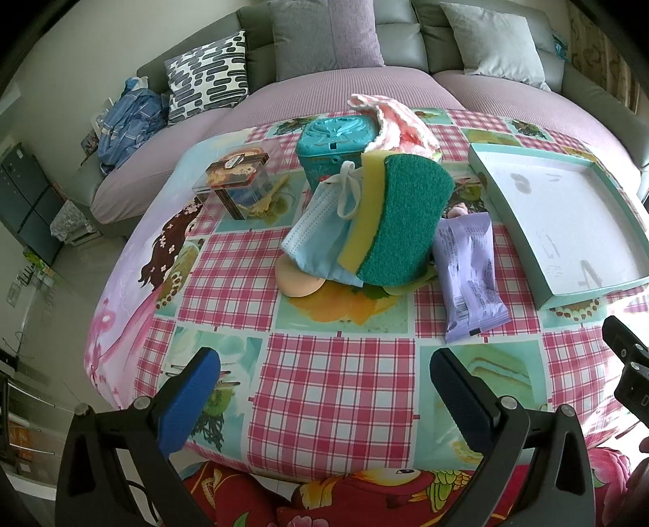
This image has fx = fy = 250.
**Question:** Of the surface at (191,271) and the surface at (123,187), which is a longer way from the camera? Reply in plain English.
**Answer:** The farther one is the surface at (123,187).

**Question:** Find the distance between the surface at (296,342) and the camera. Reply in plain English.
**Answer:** 21 centimeters, roughly.

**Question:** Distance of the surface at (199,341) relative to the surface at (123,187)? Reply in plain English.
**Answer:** Straight line: 93 centimeters.

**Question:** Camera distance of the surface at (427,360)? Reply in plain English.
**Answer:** Looks like 17 centimeters.

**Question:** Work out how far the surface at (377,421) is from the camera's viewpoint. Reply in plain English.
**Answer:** It's about 15 centimeters away.

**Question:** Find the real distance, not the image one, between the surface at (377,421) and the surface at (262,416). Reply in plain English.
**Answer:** I get 9 centimeters.

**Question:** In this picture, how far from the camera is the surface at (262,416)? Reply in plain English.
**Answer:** It's 17 centimeters away.

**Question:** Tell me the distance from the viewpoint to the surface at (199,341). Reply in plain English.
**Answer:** I'd say 23 centimeters.

